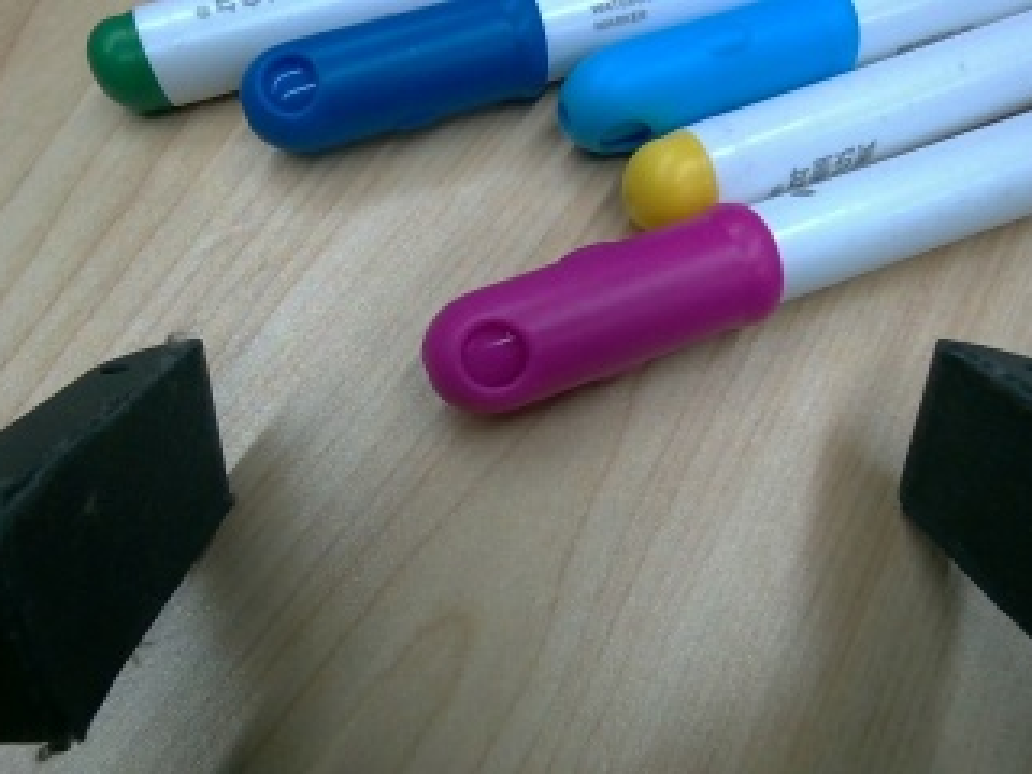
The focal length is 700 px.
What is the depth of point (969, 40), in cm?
10.8
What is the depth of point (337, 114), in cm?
10.5
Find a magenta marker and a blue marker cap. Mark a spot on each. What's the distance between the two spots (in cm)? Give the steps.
Magenta marker: at (643, 295), depth: about 8.9 cm
Blue marker cap: at (349, 85), depth: about 10.4 cm
Offset in the image plane: about 5.3 cm
Depth offset = 10.4 - 8.9 = 1.5 cm
Total distance = sqrt(offset in the image plane^2 + depth offset^2) = sqrt(5.3^2 + 1.5^2) = 5.5 cm
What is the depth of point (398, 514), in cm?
9.4
